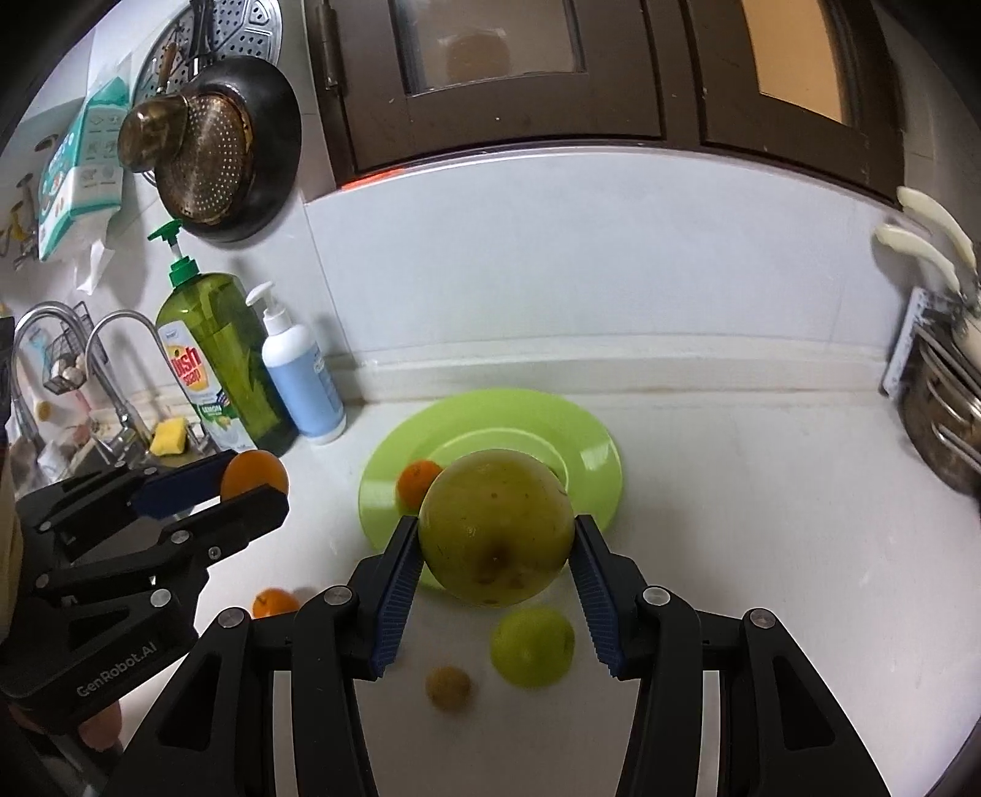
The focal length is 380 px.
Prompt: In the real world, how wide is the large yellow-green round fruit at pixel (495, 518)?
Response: 4.4 cm

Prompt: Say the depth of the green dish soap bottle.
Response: 28.7 cm

